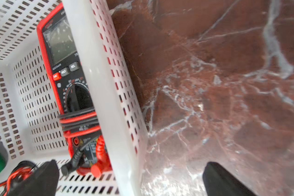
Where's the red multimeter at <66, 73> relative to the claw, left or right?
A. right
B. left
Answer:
B.
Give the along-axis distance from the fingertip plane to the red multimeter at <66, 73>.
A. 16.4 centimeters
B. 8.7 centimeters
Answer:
B.
